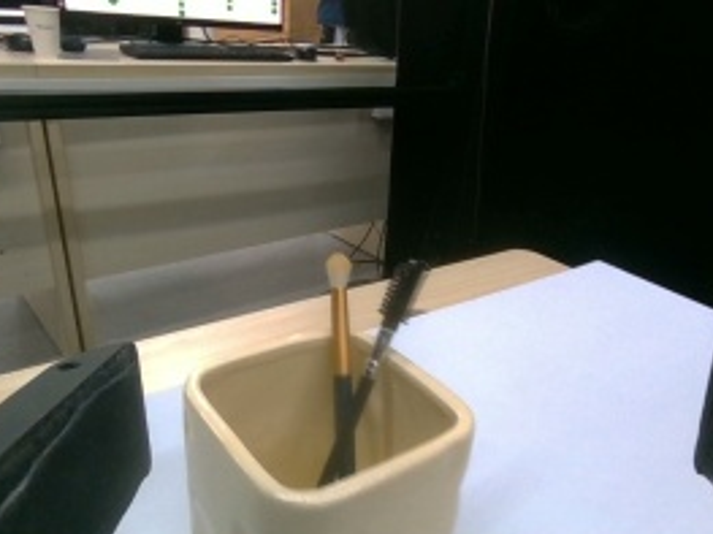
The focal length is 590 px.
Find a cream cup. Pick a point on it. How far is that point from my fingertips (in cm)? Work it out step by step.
Where the fingertips would meet: at (415, 359), depth ≈ 11.2 cm
Cream cup: at (329, 510), depth ≈ 16.2 cm
Forward = object depth - fingertip depth = 16.2 - 11.2 = 5.0 cm
Right of the fingertips ≈ -1.9 cm
Down from the fingertips ≈ 4.5 cm
Total distance = sqrt(forward^2 + right^2 + down^2) = sqrt(5.0^2 + (-1.9)^2 + 4.5^2) = 7.0 cm
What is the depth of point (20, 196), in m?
1.23
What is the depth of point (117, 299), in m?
1.64
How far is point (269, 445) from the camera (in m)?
0.24
